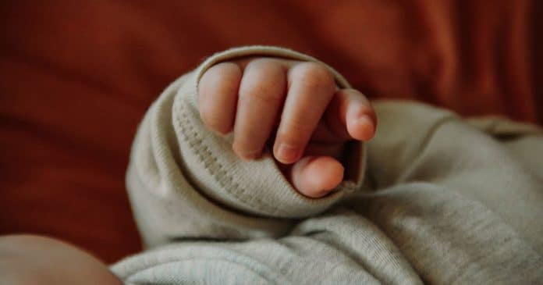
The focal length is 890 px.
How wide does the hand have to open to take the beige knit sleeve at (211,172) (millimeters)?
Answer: 68
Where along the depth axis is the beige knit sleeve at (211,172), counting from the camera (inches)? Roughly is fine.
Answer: 10
